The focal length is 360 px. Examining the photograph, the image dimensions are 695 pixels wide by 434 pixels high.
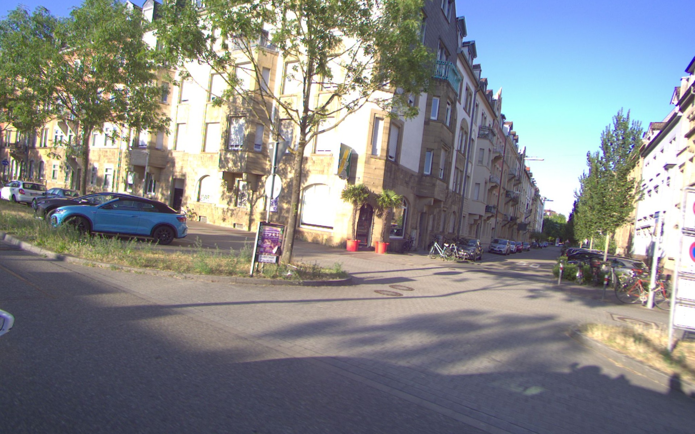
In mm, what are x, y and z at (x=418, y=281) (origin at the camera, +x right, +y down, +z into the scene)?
(2403, 1814, 12374)

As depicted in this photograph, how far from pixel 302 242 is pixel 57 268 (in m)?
13.6

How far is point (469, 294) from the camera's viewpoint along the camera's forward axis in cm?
1086

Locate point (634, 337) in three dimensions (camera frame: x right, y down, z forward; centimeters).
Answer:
(495, 185, 620)

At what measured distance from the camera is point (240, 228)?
942 inches

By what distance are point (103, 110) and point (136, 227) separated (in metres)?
6.56

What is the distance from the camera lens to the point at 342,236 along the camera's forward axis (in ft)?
64.1

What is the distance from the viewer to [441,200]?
82.7 ft

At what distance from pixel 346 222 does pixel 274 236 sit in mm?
11182

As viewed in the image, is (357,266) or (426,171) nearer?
(357,266)

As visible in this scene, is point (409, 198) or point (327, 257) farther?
point (409, 198)

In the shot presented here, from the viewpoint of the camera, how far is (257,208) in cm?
2294

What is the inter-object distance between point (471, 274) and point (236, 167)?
15458mm

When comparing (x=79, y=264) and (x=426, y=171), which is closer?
(x=79, y=264)

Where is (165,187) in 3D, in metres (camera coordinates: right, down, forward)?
(-14.52, -3.00, 28.23)

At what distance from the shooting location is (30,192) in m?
21.5

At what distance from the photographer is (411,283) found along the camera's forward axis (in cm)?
1178

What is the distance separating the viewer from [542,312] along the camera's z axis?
938cm

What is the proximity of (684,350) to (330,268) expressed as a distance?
8.43 m

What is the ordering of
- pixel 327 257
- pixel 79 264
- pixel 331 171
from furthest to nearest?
pixel 331 171
pixel 327 257
pixel 79 264

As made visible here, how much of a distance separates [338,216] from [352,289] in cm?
1065

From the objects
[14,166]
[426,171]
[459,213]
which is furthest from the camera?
[14,166]

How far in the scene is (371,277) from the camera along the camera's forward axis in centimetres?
1186
